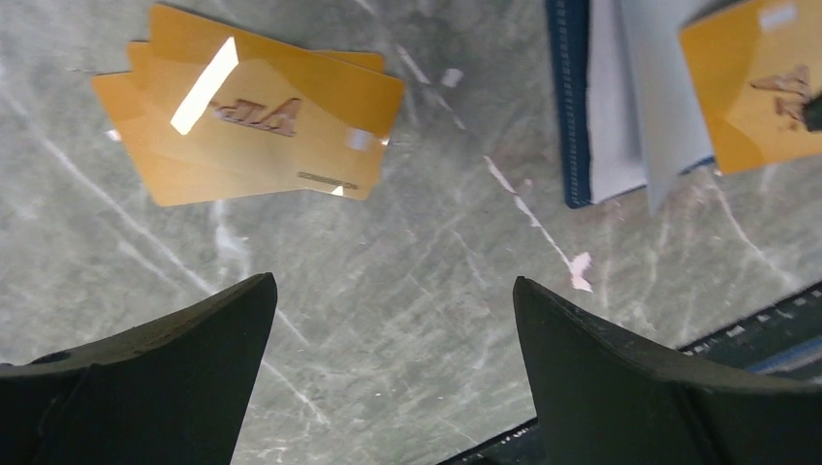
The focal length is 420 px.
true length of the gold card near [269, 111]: 3.4 in.
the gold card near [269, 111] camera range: 6.1 in.
